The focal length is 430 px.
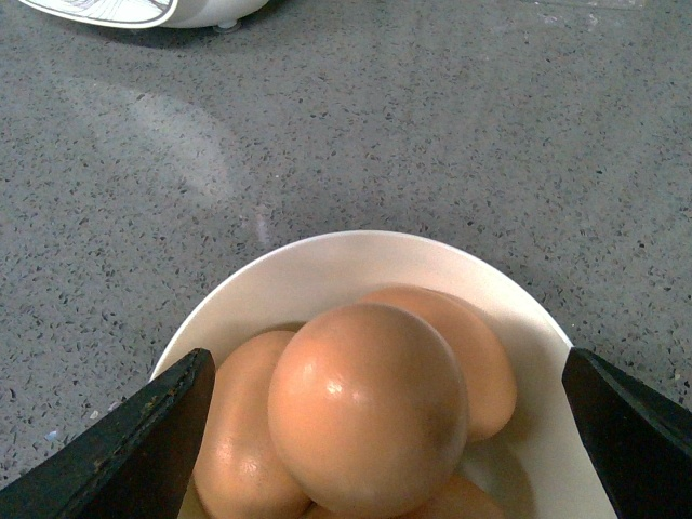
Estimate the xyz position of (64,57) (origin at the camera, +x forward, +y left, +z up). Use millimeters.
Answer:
(275, 182, 134)

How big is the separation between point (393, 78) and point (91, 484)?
242 millimetres

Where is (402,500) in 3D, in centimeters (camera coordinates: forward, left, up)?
(8.0, -1.0, -4.4)

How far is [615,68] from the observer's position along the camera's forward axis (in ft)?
0.804

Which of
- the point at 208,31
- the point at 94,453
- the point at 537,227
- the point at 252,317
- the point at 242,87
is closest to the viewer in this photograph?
the point at 94,453

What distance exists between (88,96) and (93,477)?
10.21 inches

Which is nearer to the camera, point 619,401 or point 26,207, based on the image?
point 619,401

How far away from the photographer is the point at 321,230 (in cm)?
19.0

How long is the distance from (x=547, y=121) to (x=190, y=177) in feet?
0.608

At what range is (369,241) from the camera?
0.129 m

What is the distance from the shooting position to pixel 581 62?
250 millimetres

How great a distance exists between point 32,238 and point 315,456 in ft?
0.619

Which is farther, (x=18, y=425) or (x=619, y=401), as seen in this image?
(x=18, y=425)

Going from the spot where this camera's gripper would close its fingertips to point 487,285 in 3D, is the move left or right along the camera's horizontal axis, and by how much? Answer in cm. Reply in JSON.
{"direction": "right", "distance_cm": 3.2}

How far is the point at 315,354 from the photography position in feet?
0.255

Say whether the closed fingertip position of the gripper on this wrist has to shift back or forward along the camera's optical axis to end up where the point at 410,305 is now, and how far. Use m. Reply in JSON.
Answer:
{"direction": "forward", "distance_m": 0.022}

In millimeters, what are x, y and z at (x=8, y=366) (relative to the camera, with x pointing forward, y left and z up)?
(165, 131, -39)

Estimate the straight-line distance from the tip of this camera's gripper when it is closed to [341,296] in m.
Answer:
0.038

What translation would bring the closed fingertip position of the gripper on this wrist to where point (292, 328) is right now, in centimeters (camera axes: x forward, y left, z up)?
(3.5, 2.5, 0.3)

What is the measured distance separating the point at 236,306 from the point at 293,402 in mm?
52

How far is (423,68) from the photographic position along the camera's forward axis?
25.2cm

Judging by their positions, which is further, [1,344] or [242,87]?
[242,87]

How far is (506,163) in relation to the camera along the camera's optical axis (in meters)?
0.209

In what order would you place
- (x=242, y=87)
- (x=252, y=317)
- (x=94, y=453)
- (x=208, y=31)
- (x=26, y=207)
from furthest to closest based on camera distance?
(x=208, y=31) > (x=242, y=87) > (x=26, y=207) > (x=252, y=317) > (x=94, y=453)

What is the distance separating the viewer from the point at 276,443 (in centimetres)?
8.7

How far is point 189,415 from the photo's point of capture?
8.7 centimetres

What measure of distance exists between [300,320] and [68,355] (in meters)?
0.099
